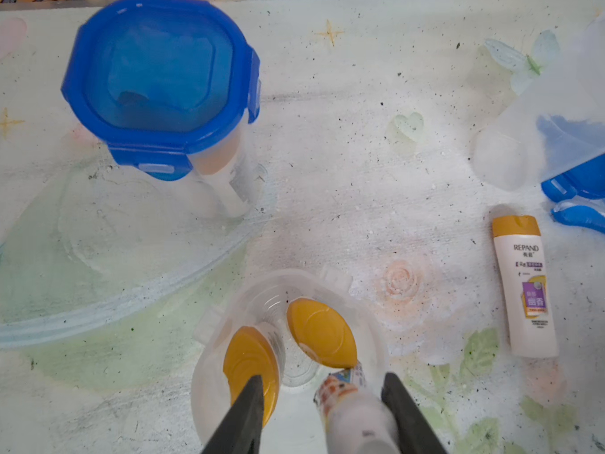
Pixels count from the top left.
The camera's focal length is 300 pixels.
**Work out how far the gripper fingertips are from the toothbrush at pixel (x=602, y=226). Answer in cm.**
It measures 35.7 centimetres.

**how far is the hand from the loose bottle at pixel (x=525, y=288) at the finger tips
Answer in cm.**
It's 24.4 centimetres.

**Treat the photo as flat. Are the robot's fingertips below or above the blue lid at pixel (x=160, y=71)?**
In the photo, the robot's fingertips are below the blue lid at pixel (x=160, y=71).

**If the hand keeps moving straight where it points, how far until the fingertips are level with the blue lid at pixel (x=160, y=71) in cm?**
Looks like 10.6 centimetres.

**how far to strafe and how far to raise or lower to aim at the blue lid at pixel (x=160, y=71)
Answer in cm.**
Move 8.4 centimetres left and 8.4 centimetres up.

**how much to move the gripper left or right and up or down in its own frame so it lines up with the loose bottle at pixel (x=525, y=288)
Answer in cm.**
It's 17.6 centimetres right and 7.9 centimetres down in the gripper's frame.

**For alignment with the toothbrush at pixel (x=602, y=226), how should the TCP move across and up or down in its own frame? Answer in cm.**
Aligning the claw with the toothbrush at pixel (x=602, y=226) in the tool frame takes 28.4 centimetres right and 5.3 centimetres down.

